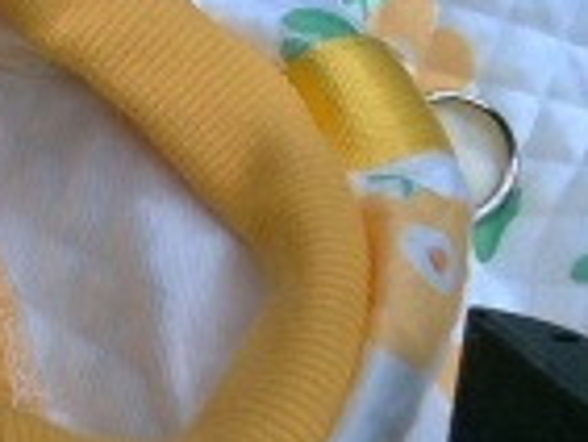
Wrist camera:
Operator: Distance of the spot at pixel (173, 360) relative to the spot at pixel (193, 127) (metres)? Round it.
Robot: 0.03 metres
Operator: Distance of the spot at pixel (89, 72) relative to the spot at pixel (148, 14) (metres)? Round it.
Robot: 0.01 metres
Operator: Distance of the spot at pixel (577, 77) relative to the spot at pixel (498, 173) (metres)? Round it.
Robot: 0.02 metres
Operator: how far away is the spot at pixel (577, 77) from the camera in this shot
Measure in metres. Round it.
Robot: 0.17 metres
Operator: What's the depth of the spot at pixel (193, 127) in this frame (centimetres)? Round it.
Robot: 12 centimetres
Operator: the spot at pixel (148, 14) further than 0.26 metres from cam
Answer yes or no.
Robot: no
